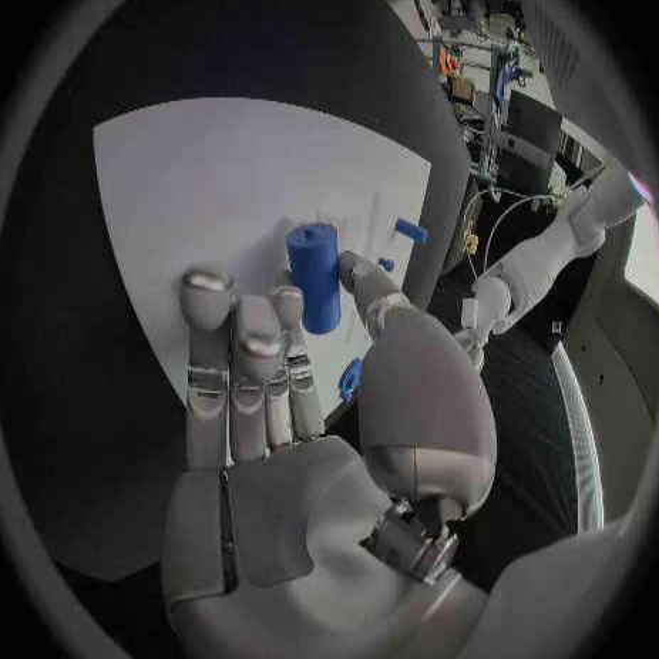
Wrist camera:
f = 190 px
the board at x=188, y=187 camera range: 0.075 m
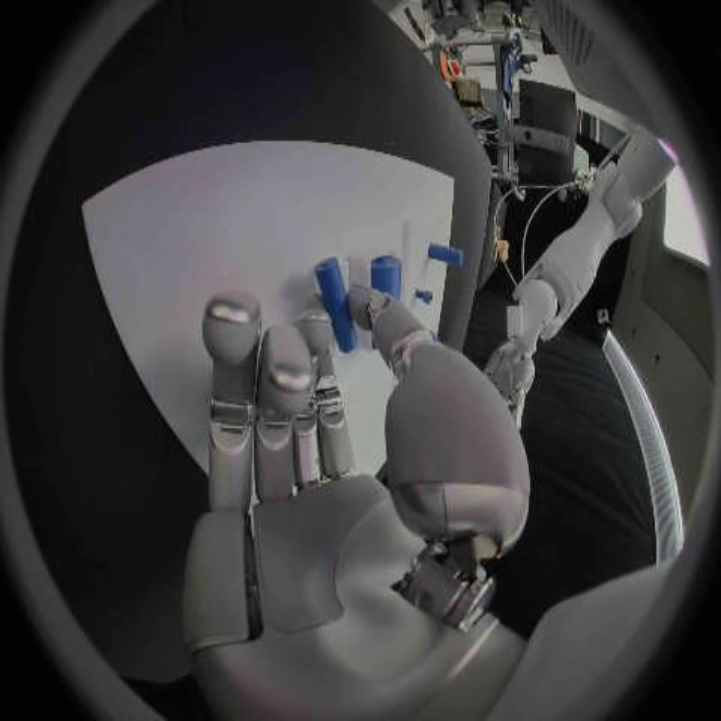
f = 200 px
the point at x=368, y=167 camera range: 0.127 m
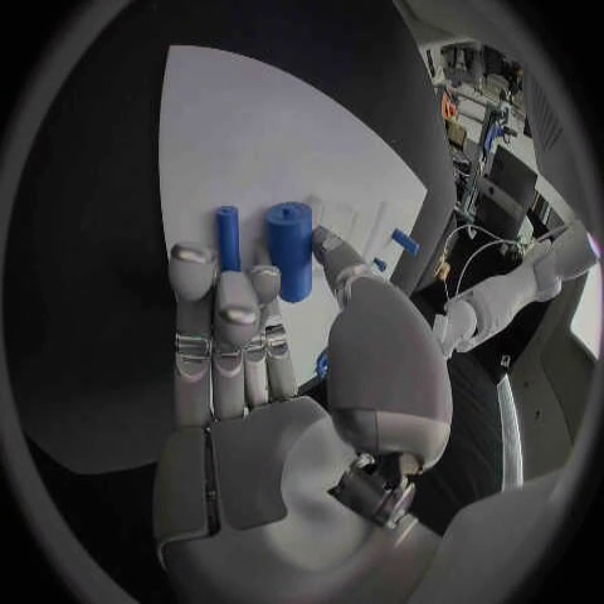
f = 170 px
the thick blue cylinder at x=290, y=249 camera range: 0.115 m
